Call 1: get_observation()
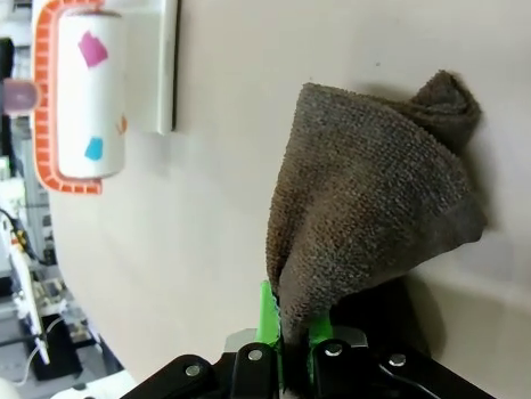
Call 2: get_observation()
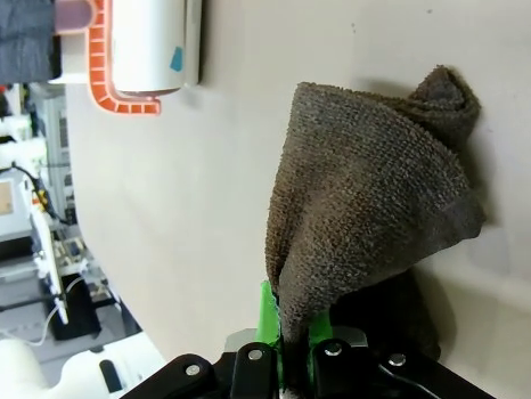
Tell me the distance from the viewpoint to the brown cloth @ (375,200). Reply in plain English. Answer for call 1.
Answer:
Around 11.1 cm.
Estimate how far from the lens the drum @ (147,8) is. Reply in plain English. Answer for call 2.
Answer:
It's about 22.0 cm away.
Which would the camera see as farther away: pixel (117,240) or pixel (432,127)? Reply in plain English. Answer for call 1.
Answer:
Probably pixel (117,240).
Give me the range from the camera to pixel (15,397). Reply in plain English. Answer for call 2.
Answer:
Roughly 48.7 cm from the viewpoint.
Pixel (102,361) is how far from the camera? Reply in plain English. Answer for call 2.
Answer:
Maybe 59.9 cm.
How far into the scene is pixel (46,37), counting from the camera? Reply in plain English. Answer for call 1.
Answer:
23.0 cm or so.
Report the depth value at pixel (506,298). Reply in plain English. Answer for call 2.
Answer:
The camera is 13.0 cm from pixel (506,298).
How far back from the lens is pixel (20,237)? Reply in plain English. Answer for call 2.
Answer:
It's about 501.3 cm away.
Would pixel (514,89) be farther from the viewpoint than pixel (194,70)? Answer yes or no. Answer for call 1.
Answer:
no
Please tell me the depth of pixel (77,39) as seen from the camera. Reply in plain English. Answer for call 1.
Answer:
About 22.5 cm from the camera.
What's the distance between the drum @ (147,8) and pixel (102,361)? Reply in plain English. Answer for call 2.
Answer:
Straight line: 56.3 cm.
